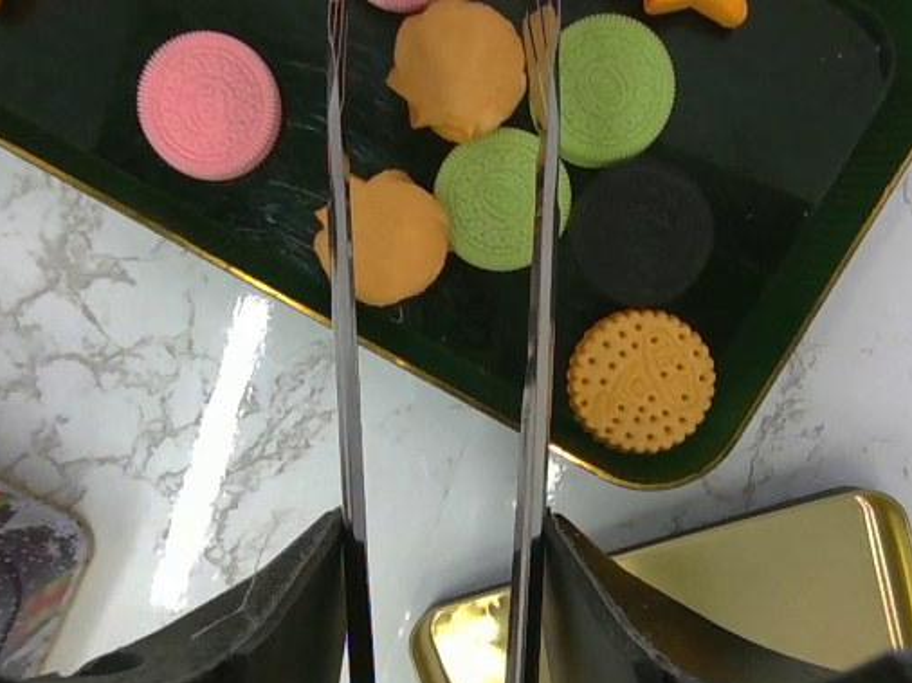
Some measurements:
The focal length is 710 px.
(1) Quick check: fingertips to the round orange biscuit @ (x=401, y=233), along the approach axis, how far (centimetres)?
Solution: About 10.9 cm
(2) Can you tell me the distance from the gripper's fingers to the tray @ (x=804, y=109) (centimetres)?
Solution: About 19.0 cm
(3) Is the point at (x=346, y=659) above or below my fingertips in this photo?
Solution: Below
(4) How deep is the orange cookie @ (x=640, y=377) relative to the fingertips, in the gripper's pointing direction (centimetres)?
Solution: About 8.1 cm
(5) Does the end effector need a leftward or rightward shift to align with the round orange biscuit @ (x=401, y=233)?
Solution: Left
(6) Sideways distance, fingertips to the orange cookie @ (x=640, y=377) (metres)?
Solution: Right by 0.064 m
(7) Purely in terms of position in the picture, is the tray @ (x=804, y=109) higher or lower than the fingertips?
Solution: Higher
